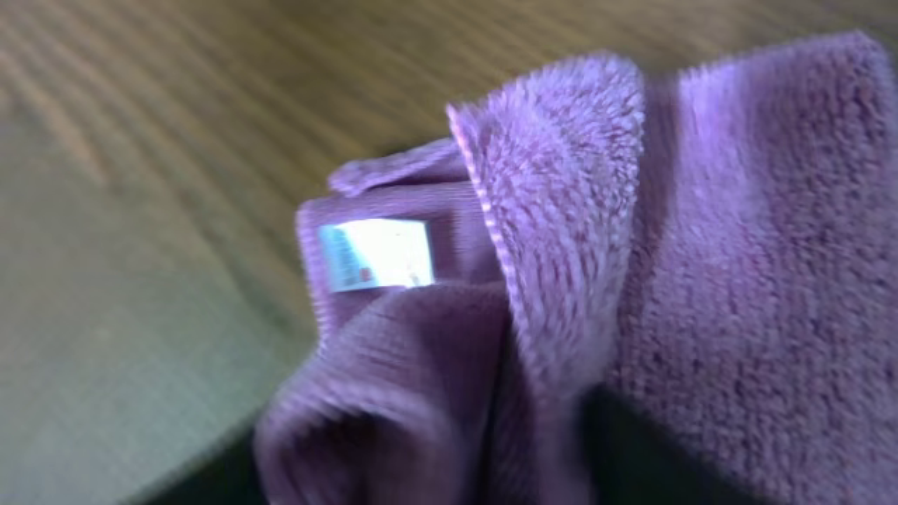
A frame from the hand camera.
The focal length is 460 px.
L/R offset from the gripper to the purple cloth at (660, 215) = 2 in right.
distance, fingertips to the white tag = 2 in.
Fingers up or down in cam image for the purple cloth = Up.
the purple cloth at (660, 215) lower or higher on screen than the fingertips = Higher.
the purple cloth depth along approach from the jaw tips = 2 in.
